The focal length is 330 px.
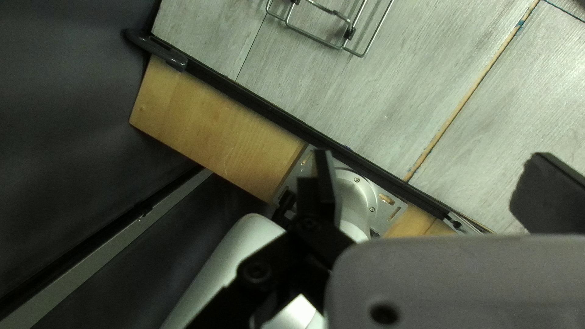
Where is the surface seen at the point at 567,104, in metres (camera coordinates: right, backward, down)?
(0.376, -0.444, -0.082)

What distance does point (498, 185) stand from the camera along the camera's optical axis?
1.614 feet

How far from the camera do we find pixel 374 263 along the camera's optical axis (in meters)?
0.074

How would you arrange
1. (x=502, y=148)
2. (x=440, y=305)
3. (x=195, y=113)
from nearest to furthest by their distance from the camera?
1. (x=440, y=305)
2. (x=502, y=148)
3. (x=195, y=113)

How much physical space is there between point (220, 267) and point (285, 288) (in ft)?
0.581

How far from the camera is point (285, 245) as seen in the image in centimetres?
10.4

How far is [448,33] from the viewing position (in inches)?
17.60

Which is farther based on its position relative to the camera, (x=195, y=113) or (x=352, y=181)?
(x=195, y=113)

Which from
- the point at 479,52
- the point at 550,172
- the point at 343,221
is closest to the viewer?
the point at 550,172

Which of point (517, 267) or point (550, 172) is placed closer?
point (517, 267)

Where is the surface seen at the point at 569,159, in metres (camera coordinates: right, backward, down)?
(0.394, -0.463, -0.007)

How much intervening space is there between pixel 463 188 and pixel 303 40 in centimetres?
33.0

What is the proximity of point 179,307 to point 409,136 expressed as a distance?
1.272ft

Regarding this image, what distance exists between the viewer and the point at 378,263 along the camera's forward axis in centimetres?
7.4

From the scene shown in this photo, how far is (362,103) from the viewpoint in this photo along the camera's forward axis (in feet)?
1.627

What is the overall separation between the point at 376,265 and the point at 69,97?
1.618 feet

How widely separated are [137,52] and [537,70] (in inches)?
23.16

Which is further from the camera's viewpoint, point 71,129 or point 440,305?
point 71,129

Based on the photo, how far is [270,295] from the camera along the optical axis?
94 mm

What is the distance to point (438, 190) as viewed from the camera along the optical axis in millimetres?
511

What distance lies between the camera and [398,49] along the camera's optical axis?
46.4cm

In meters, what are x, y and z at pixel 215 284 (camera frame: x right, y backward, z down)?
(-0.060, -0.261, 0.095)

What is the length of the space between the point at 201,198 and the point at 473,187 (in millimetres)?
610
